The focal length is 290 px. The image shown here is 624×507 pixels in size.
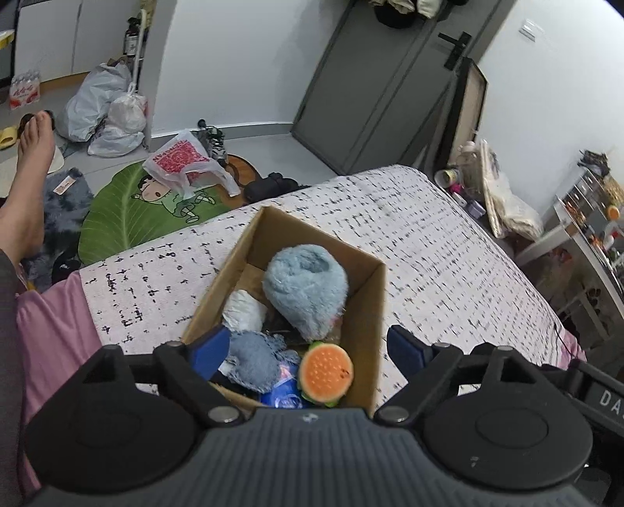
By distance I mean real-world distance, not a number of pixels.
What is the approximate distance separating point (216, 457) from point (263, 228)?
286 mm

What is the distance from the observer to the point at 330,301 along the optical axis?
0.258m

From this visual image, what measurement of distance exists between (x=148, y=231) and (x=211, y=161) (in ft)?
1.240

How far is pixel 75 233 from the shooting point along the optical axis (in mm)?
710

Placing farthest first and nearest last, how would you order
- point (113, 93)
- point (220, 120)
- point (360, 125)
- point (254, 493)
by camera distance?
point (360, 125), point (220, 120), point (113, 93), point (254, 493)

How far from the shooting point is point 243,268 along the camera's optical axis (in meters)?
0.337

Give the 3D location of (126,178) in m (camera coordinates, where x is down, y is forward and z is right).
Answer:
(-0.319, 0.938, -0.713)

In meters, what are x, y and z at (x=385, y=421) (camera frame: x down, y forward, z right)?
(0.037, 0.058, 0.018)

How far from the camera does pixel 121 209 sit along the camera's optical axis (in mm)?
846

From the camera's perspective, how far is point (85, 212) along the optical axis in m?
0.768

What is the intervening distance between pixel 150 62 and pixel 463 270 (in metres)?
1.338

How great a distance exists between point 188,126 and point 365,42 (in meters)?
0.978

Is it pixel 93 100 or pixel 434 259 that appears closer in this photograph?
pixel 434 259

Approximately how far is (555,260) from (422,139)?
0.799m

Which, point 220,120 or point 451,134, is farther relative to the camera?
point 220,120

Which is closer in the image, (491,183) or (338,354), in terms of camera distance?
(338,354)

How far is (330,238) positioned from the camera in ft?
1.022

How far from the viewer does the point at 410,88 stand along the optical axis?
1121mm

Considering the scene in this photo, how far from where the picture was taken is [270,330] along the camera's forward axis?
0.300 meters

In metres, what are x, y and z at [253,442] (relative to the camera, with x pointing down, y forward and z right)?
(0.038, 0.050, -0.011)

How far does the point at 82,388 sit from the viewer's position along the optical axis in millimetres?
56

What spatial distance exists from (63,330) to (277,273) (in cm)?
22.4

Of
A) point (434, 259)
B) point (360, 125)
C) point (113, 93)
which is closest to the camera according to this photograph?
point (434, 259)
